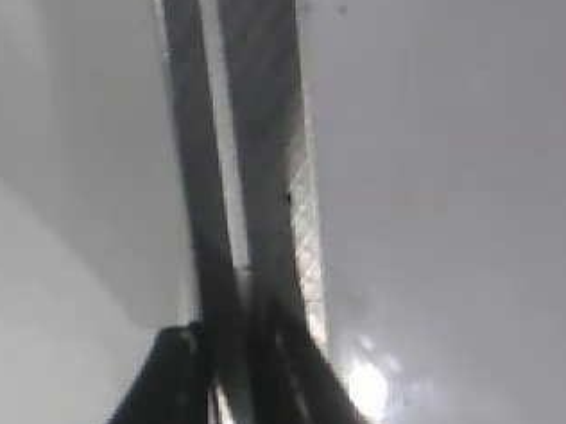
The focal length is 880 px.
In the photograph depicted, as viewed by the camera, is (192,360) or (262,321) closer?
(192,360)

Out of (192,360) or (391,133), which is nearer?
(192,360)

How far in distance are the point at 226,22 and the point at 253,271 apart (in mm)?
37

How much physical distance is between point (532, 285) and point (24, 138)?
8.2 centimetres

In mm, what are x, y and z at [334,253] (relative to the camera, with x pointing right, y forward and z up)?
(8, 136, -6)

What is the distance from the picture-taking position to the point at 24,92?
119 millimetres

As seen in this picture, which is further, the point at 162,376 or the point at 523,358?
the point at 523,358

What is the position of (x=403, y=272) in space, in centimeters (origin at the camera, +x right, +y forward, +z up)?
(1.9, 13.9, -0.9)

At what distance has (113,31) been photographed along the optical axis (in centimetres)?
11.6

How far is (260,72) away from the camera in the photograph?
0.118 m

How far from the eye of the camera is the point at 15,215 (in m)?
0.128

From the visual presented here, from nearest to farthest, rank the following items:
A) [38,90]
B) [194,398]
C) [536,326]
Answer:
[194,398] < [38,90] < [536,326]

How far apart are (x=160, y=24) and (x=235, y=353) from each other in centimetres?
5.2

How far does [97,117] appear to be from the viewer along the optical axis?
122mm

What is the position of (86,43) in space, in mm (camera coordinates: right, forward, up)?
(-26, 117, 23)

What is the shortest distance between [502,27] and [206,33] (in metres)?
0.041

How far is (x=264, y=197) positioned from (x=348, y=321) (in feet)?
0.094

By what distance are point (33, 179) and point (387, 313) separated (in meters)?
0.059

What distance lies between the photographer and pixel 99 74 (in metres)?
0.119

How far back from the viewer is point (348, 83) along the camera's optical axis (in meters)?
0.123

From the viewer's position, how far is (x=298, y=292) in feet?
0.441

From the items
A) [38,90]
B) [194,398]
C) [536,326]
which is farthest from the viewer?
[536,326]

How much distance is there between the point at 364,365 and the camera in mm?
148
